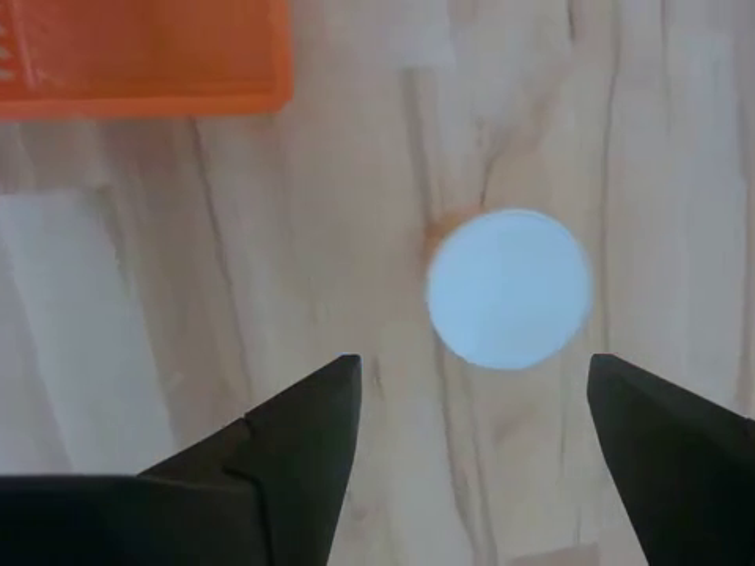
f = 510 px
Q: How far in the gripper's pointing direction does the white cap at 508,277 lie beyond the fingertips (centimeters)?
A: 3.3
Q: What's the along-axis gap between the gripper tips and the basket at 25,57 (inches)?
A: 3.7
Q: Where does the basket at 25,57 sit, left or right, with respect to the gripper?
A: left
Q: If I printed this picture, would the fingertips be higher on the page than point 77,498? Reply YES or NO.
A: YES.
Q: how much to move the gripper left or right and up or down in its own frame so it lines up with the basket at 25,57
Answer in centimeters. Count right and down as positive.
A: [-14.9, -6.8]
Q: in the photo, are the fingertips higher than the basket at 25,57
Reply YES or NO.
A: NO.
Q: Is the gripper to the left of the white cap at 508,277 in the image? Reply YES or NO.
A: YES.
